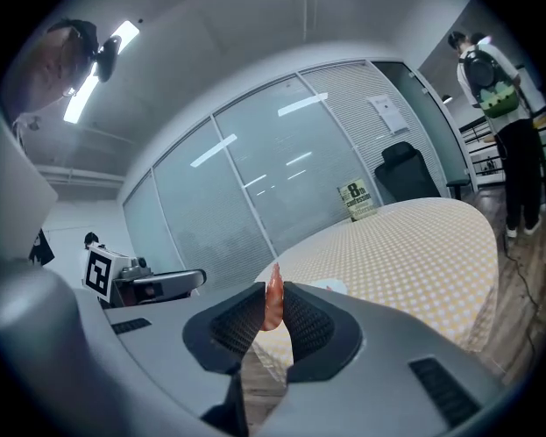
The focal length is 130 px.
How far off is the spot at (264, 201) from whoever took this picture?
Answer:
46.7 inches
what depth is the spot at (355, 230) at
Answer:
25.4 inches
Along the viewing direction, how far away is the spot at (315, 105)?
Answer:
41.7 inches
